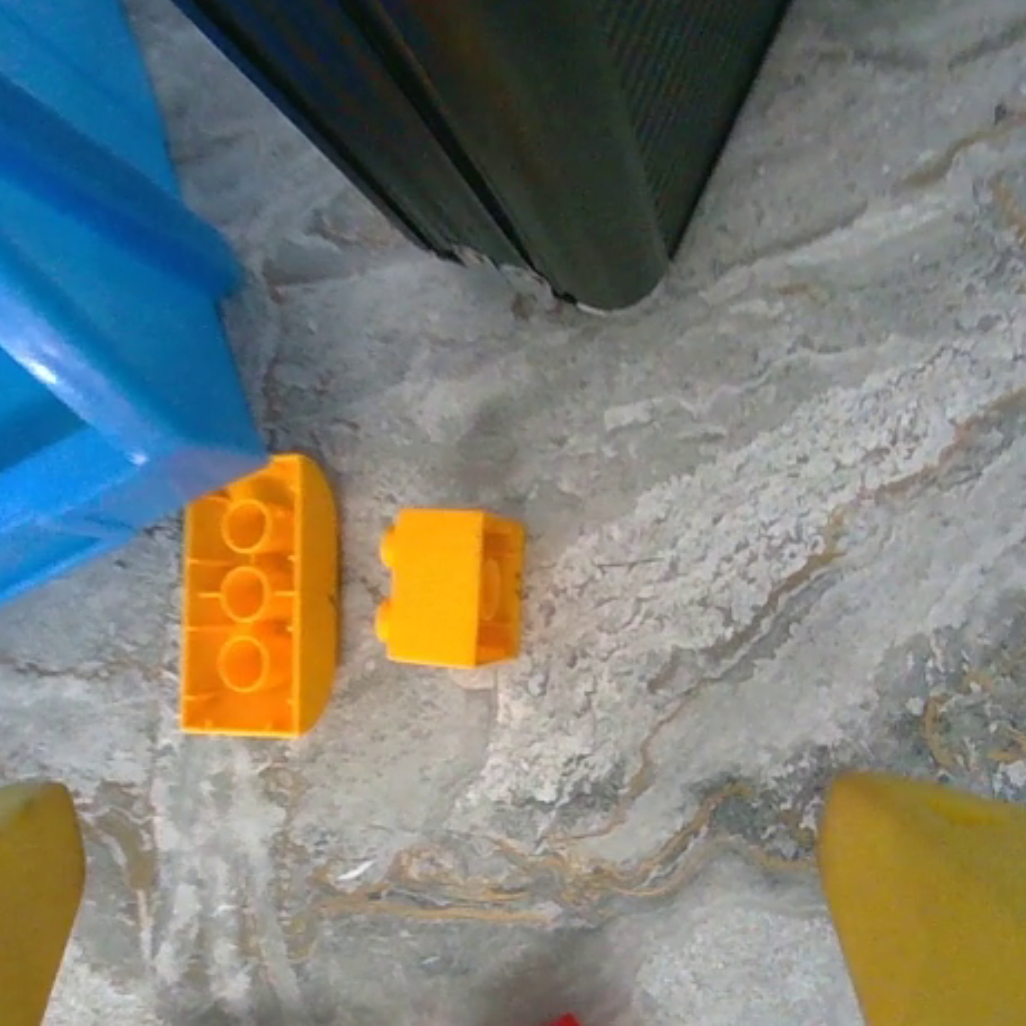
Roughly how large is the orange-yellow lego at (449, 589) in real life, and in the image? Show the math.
Actual size ≈ 3.1 cm
Edges: (445, 664), (454, 511)
Apparent size = √((454 - 445)² + (664 - 511)²) = 153 px
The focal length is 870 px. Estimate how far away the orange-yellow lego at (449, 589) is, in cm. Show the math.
Distance from the camera = focal length × actual size / apparent size = 870 × 3.1 / 153 = 17.6 cm
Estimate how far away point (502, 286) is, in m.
0.213
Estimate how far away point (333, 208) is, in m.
0.233
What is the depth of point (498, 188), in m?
0.137
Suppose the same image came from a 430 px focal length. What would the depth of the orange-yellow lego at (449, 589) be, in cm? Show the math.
Distance from the camera = focal length × actual size / apparent size = 430 × 3.1 / 153 = 8.7 cm
